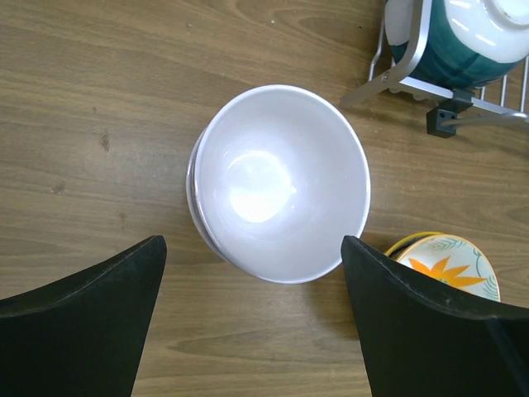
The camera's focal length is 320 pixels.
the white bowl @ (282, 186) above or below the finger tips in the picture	above
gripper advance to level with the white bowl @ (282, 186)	9 centimetres
